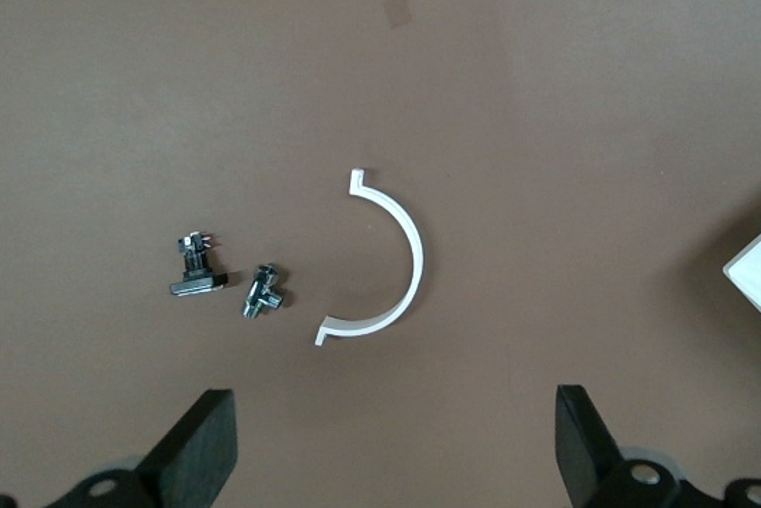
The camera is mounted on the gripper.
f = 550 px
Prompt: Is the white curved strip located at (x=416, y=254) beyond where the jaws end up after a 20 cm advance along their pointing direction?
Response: yes

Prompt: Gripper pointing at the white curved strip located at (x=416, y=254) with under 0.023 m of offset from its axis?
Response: no

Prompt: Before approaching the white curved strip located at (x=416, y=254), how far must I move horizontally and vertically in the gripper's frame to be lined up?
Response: left by 0.7 cm; down by 3.6 cm

